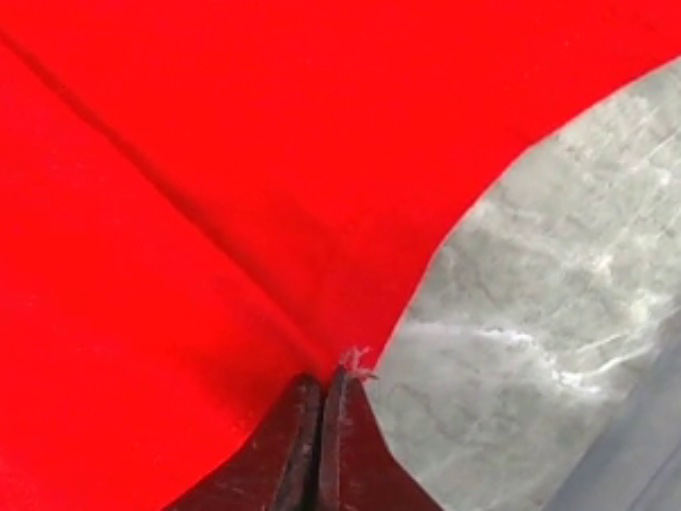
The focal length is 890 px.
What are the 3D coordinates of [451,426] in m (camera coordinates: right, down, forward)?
(0.025, 0.039, 0.199)

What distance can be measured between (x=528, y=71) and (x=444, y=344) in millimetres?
60

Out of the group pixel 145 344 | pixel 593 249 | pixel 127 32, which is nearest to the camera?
pixel 127 32

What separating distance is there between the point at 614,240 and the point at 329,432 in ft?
0.338

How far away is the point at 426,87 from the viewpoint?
0.162 m

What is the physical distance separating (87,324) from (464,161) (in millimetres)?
77

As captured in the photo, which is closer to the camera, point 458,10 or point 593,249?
point 458,10

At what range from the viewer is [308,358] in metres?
0.173

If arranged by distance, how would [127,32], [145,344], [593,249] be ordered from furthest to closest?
1. [593,249]
2. [145,344]
3. [127,32]

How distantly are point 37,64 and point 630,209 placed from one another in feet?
0.400

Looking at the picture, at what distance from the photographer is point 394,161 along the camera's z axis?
165 millimetres

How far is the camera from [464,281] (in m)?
0.186

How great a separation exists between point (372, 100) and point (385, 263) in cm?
3.2

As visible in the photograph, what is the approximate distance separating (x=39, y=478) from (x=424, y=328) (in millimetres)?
82

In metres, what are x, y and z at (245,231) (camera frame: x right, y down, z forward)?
(-0.017, -0.004, 0.163)

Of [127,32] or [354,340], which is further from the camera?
[354,340]

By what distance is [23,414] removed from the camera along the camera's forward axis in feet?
0.544

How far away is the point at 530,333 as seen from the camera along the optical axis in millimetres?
196

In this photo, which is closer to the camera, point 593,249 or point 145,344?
point 145,344

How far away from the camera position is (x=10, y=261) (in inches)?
6.06

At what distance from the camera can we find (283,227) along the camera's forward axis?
0.164 metres

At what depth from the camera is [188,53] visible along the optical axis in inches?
5.87

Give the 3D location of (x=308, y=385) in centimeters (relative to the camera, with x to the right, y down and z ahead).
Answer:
(-0.5, 2.0, 13.8)
